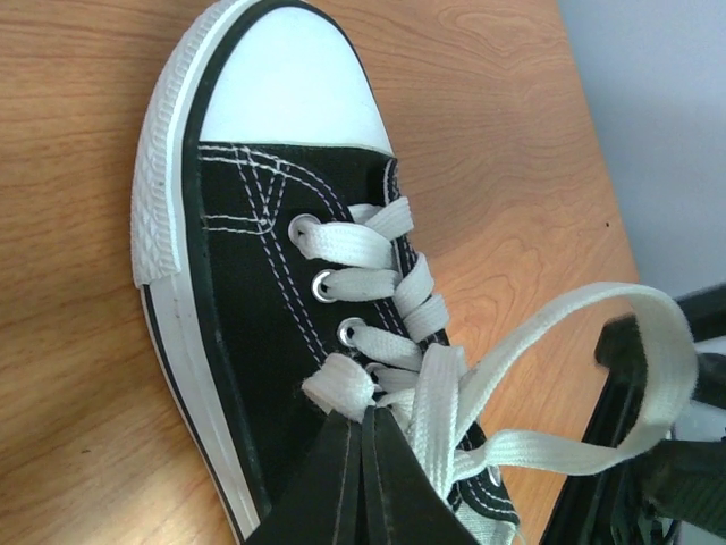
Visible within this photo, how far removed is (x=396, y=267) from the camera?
13.3 centimetres

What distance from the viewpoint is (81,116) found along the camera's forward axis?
0.400 ft

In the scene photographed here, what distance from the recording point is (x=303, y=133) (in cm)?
12.5

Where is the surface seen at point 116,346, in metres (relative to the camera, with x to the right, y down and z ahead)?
(-0.065, 0.019, 0.118)

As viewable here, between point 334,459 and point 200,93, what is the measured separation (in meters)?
0.095

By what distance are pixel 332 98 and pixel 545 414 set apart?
254mm

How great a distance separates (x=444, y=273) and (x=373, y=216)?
0.367 ft

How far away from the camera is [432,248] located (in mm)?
234

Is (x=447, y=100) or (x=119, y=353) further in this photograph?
(x=447, y=100)

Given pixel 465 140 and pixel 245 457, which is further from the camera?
pixel 465 140

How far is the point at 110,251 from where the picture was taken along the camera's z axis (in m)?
0.121

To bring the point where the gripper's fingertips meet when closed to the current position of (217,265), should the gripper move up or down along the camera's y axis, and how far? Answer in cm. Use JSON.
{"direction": "up", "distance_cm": 3.7}

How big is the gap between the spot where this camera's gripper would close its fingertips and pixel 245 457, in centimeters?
3.5

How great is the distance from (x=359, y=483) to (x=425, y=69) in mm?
252

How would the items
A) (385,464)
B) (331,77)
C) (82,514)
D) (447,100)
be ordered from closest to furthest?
(385,464)
(82,514)
(331,77)
(447,100)

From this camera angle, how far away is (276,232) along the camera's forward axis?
119 millimetres

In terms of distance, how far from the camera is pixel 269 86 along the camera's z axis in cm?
12.2

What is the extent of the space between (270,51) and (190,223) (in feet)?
0.177

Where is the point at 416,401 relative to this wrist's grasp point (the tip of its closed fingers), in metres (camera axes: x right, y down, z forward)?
(0.012, -0.006, 0.004)

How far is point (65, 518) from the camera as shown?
0.103m

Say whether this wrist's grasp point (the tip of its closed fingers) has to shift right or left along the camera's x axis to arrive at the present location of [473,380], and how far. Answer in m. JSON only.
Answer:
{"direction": "right", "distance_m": 0.027}

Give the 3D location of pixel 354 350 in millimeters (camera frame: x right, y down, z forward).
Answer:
(-1, 22, 131)

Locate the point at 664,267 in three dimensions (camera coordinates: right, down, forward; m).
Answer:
(0.408, -0.010, 0.587)

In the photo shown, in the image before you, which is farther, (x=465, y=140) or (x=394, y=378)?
(x=465, y=140)

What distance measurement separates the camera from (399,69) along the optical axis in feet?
0.802

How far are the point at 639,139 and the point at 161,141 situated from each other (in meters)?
0.601

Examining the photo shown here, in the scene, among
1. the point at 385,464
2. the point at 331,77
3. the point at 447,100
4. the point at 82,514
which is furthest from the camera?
the point at 447,100
